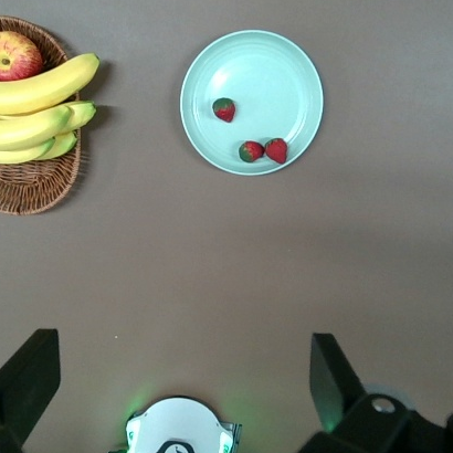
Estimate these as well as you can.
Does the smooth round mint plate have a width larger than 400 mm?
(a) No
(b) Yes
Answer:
a
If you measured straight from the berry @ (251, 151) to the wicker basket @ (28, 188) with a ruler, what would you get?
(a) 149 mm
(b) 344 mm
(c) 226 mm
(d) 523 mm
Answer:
b
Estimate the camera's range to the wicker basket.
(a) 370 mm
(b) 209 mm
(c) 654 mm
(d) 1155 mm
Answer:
c
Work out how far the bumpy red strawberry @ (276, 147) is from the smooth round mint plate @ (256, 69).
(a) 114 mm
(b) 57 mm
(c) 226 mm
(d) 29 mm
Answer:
a
